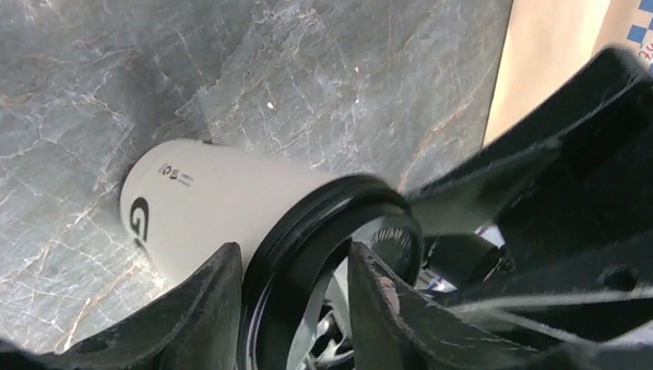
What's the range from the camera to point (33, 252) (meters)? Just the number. 0.201
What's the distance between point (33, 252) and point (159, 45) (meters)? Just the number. 0.108
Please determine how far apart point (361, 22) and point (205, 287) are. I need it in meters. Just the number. 0.231
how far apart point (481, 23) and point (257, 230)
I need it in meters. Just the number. 0.331
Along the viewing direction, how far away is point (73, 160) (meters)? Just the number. 0.195
